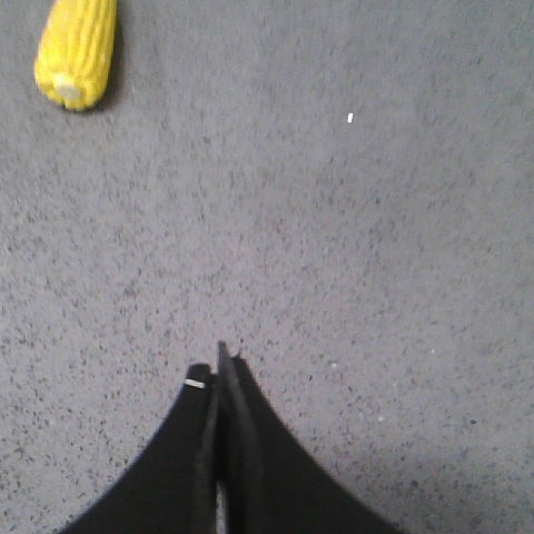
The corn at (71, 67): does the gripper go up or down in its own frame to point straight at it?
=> up
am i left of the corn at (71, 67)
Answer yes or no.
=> no
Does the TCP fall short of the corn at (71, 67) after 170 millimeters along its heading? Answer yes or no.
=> yes
